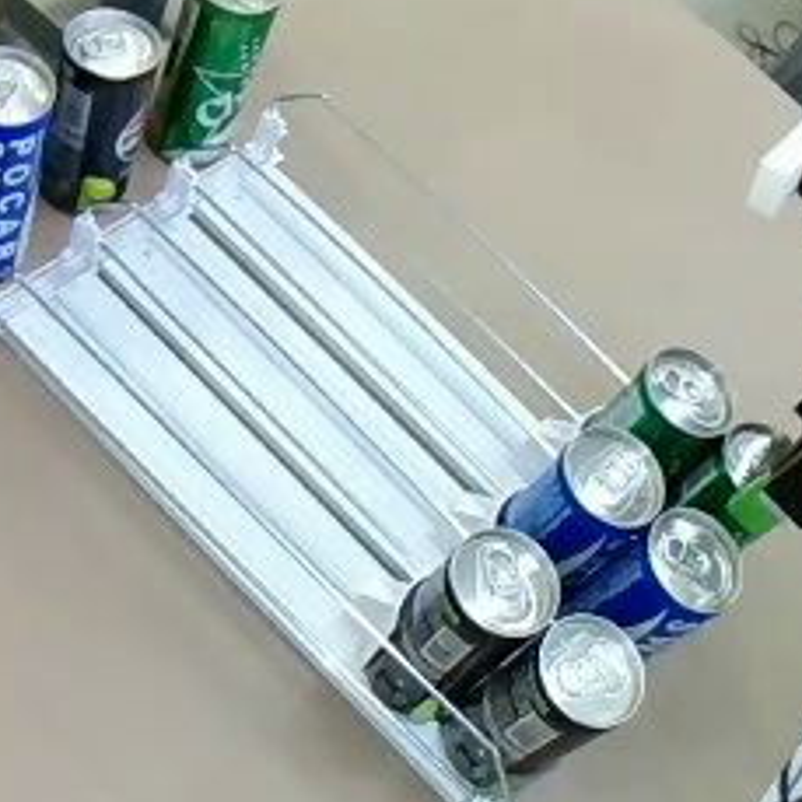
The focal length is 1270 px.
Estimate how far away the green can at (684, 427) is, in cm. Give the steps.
Actual span ≈ 5.5 cm
Opposite edges: (631, 378), (713, 454)
Apparent span = sqrt((713 - 631)^2 + (454 - 378)^2) = 112 px
Distance from the camera = focal length * actual span / apparent span = 1270 * 5.5 / 112 = 62.4 cm
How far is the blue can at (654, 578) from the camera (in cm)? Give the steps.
Actual span ≈ 5.0 cm
Opposite edges: (628, 548), (699, 630)
Apparent span = sqrt((699 - 628)^2 + (630 - 548)^2) = 108 px
Distance from the camera = focal length * actual span / apparent span = 1270 * 5.0 / 108 = 58.8 cm
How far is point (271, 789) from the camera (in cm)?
60.3
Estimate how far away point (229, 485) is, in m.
0.655
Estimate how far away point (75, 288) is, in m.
0.675
